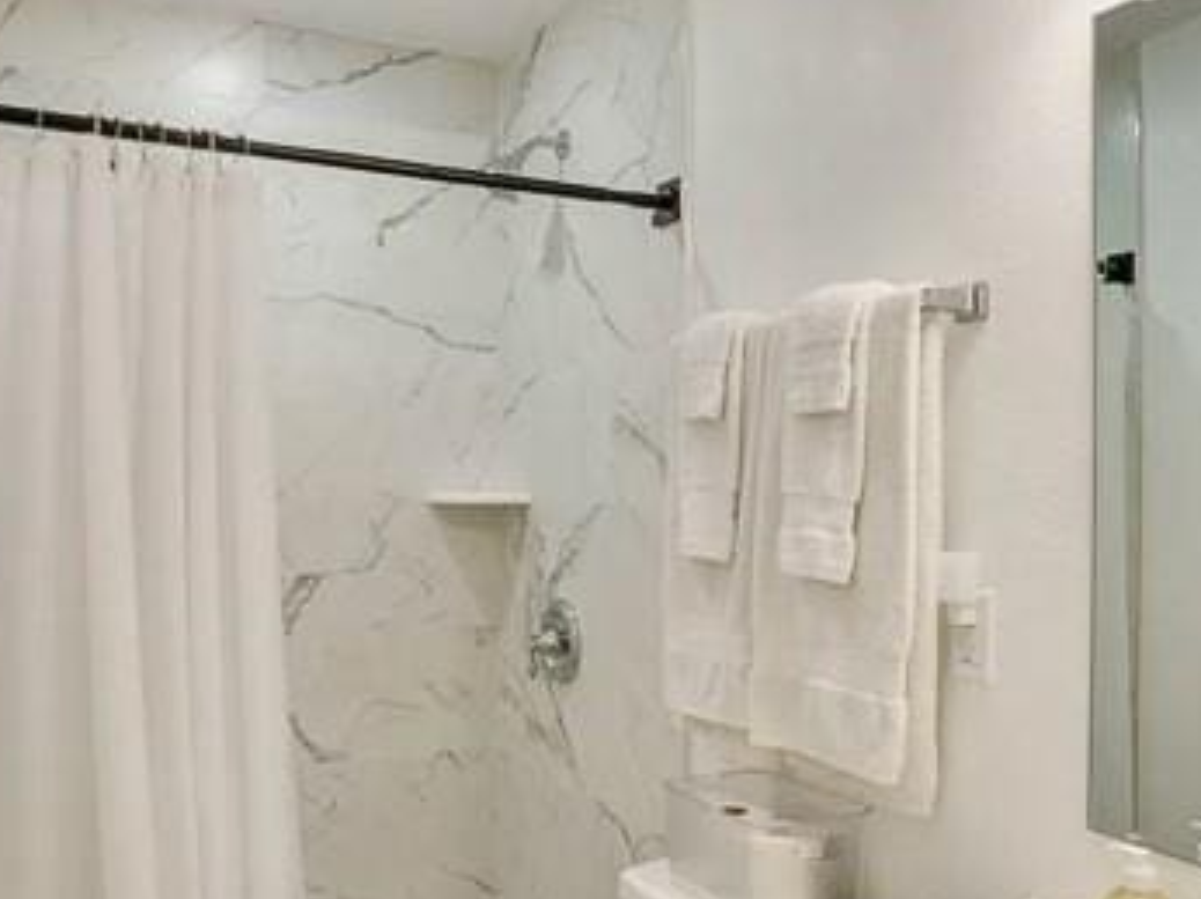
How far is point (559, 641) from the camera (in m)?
2.213
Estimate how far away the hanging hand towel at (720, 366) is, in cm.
162.6
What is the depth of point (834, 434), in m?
1.407
